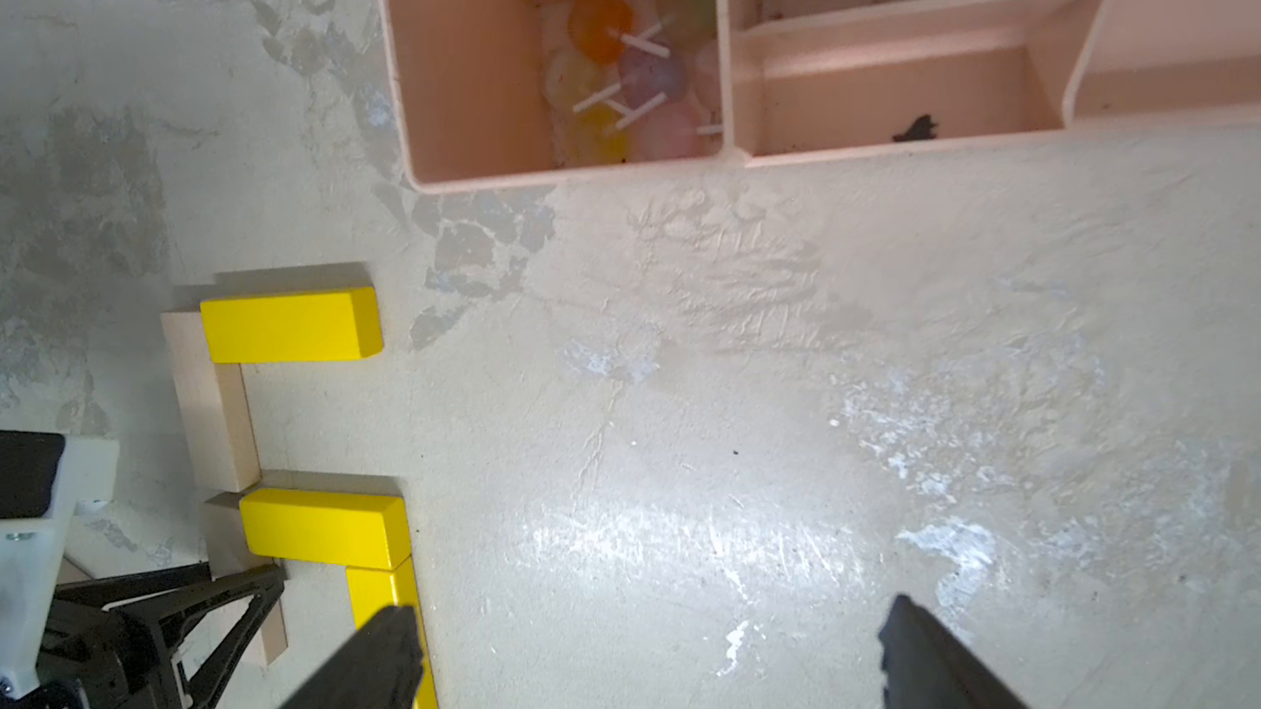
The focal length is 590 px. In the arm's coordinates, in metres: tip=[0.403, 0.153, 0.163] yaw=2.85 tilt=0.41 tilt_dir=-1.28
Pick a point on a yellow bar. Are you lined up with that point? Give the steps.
Yellow bar: pixel (290, 327)
Spot straight below the gripper: (738, 409)
Offset right in the picture ≈ -0.209 m
Offset up in the picture ≈ 0.025 m
Picture right, in the arm's axes = (cos(yaw), sin(yaw)) = (cos(2.85), sin(2.85)) = (-0.958, 0.287)
Picture up, in the arm's axes = (-sin(yaw), cos(yaw)) = (-0.287, -0.958)
Move = offset right × picture right + offset up × picture up = -0.209 × (-0.958, 0.287) + 0.025 × (-0.287, -0.958) = (0.193, -0.084) m
New position = tip + move = (0.403, 0.153) + (0.193, -0.084) = (0.596, 0.069) m
Distance to move = √(0.193² + (-0.084)²) = 0.210 m
Lined up (within 0.02 m)? 0.210 ≥ 0.02, so no
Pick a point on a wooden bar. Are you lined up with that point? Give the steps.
Wooden bar: pixel (212, 409)
Spot straight below the gripper: (738, 409)
Offset right in the picture ≈ -0.270 m
Offset up in the picture ≈ -0.018 m
Picture right, in the arm's axes = (cos(yaw), sin(yaw)) = (cos(2.85), sin(2.85)) = (-0.958, 0.287)
Picture up, in the arm's axes = (-sin(yaw), cos(yaw)) = (-0.287, -0.958)
Move = offset right × picture right + offset up × picture up = -0.270 × (-0.958, 0.287) + (-0.018) × (-0.287, -0.958) = (0.264, -0.060) m
New position = tip + move = (0.403, 0.153) + (0.264, -0.060) = (0.667, 0.093) m
Distance to move = √(0.264² + (-0.060)²) = 0.271 m
Lined up (within 0.02 m)? 0.271 ≥ 0.02, so no
